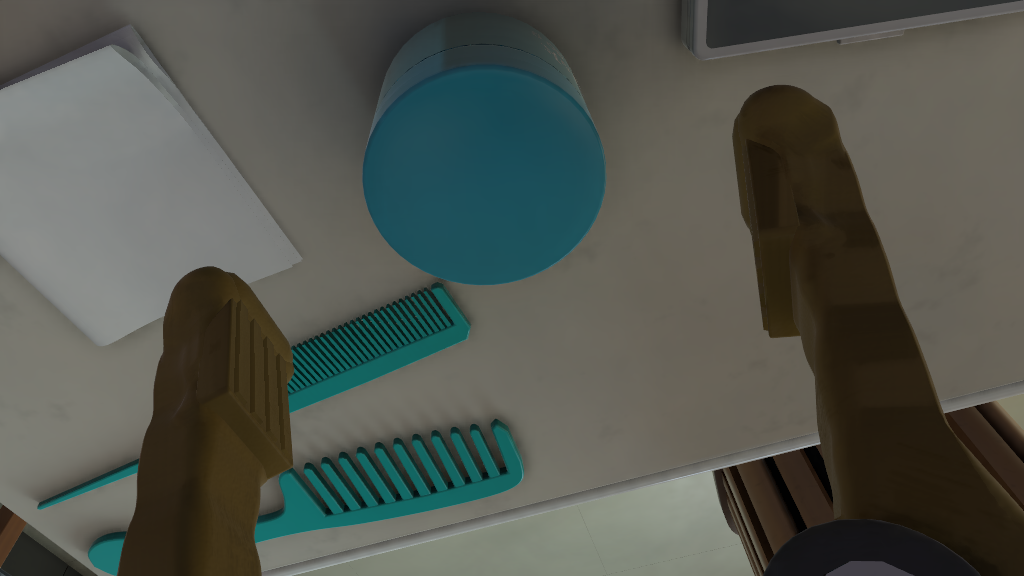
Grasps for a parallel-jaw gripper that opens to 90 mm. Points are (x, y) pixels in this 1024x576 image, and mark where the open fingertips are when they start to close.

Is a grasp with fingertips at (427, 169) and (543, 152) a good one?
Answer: No

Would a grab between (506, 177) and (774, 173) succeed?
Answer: No

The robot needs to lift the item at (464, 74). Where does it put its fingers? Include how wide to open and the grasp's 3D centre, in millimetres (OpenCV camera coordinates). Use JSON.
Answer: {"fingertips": [[337, 147], [622, 127]], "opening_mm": 81, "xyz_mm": [-9, -42, 185]}

